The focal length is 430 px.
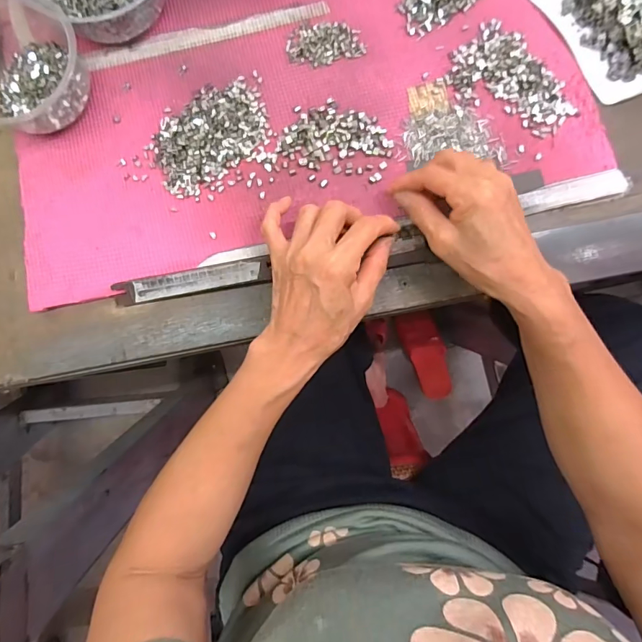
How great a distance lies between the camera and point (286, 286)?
0.321 m

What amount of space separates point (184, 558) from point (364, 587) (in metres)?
0.130

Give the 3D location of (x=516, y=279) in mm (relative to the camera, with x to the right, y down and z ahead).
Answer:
(133, -31, 306)

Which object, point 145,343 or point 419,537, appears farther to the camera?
point 419,537

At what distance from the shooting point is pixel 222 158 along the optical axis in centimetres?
36.5

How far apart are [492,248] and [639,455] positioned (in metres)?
0.174

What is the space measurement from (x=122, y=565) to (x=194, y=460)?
8.8cm

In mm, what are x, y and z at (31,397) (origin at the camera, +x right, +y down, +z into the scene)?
(-698, 181, 991)

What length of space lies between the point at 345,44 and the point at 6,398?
1.123 meters

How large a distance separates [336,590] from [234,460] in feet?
0.354

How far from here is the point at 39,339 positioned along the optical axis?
36.4 centimetres

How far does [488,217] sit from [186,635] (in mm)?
339

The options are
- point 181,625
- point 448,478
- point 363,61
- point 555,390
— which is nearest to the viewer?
point 181,625

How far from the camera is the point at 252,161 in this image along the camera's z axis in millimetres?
370

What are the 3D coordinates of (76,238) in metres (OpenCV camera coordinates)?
(-0.220, -0.074, 0.359)

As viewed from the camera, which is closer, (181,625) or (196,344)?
(181,625)

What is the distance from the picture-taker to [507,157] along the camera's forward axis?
1.246ft

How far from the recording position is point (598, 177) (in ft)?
1.247

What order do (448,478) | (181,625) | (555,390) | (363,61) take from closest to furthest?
(181,625), (555,390), (363,61), (448,478)

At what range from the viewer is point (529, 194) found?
0.379 m

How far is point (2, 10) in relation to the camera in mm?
355

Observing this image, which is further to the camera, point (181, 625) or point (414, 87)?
point (414, 87)

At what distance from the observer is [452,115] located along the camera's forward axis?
378 millimetres
